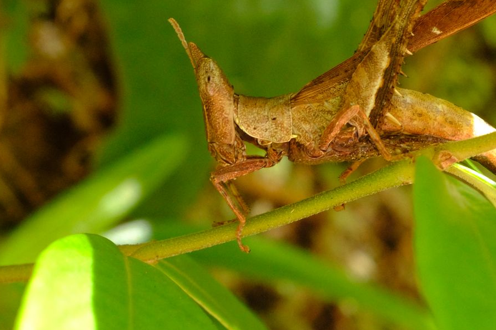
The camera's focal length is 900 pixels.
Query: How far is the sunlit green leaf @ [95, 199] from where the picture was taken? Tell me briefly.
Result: It's 4.8 in away.
